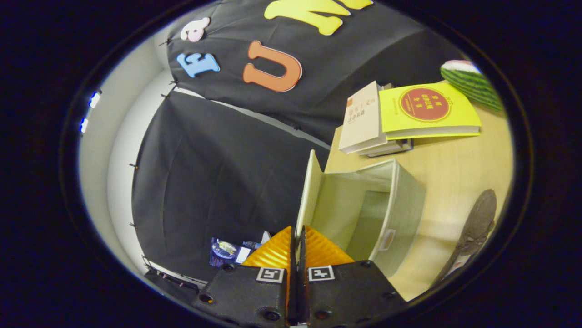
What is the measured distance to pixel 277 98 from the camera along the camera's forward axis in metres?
0.797

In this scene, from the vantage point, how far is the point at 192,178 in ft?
3.146

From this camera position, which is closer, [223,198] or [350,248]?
[350,248]

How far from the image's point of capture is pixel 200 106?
942 millimetres

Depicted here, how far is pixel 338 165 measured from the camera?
2.242 feet

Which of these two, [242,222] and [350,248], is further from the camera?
[242,222]

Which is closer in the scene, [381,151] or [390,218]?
[390,218]

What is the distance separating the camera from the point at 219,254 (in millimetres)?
808

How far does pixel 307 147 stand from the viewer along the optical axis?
103.1 centimetres

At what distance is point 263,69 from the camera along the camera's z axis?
1.928 ft

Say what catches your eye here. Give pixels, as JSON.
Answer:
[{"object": "yellow book", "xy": [428, 111]}, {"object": "storage box", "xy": [364, 213]}]

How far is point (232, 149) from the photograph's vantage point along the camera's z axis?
101.3 cm

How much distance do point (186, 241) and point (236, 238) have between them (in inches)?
20.24

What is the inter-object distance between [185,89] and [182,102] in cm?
17.4

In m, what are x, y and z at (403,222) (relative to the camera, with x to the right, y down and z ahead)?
(0.175, 0.098, 0.181)

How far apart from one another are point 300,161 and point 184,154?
0.923 meters

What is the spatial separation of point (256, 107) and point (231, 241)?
121.5 centimetres

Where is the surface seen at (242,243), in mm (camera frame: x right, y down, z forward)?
(-439, 690, 1039)
